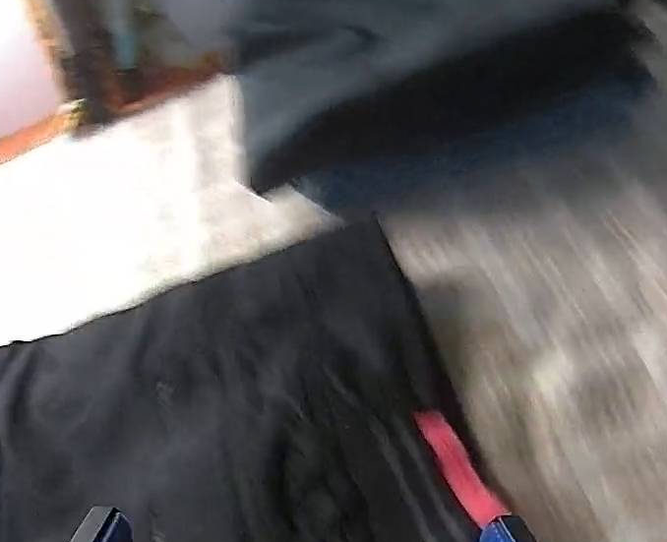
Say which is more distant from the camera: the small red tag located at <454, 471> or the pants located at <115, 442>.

The pants

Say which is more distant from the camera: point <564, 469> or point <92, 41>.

Point <92, 41>

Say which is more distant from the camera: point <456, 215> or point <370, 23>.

Point <370, 23>

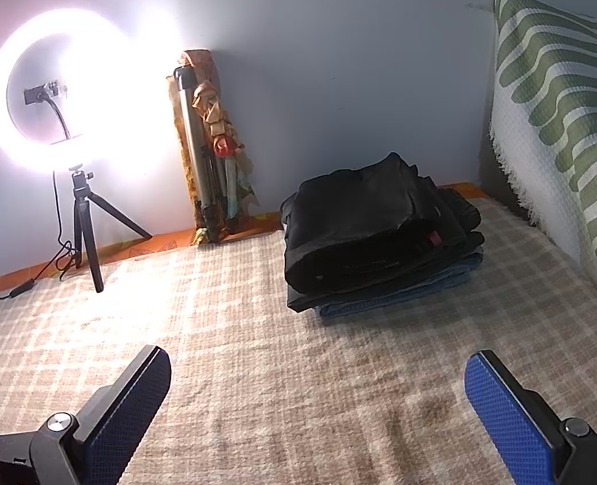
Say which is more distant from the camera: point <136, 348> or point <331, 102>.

Point <331, 102>

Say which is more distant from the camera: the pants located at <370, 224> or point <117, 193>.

Point <117, 193>

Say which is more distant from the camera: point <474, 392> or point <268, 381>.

Point <268, 381>

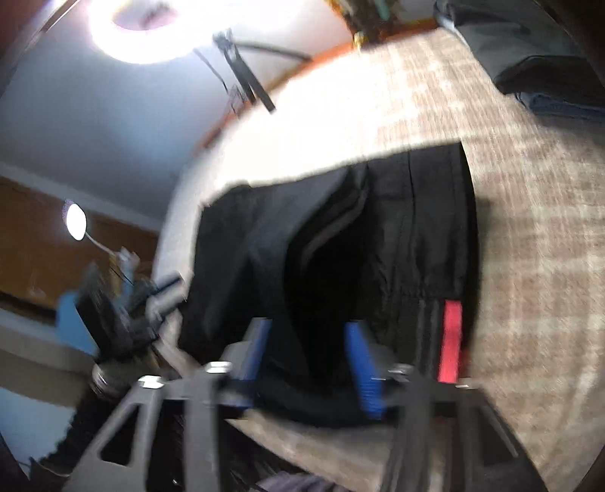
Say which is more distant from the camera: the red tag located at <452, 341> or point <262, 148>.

Point <262, 148>

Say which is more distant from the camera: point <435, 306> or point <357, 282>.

Point <357, 282>

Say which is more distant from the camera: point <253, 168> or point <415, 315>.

Point <253, 168>

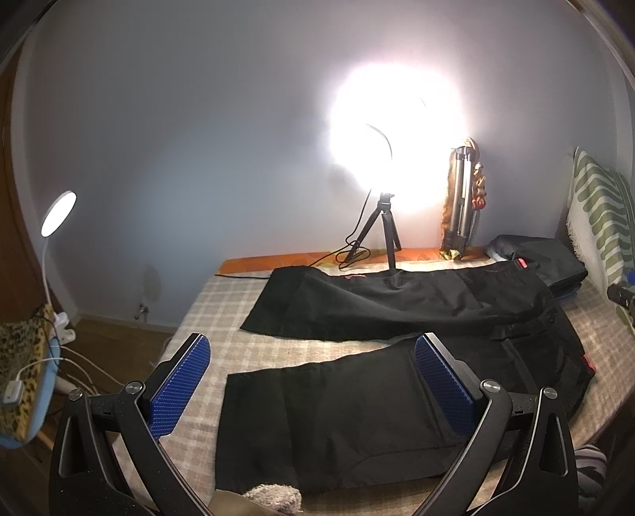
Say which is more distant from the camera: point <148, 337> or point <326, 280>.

Point <148, 337>

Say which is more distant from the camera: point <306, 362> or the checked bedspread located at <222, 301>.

The checked bedspread located at <222, 301>

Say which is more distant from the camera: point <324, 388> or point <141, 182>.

Point <141, 182>

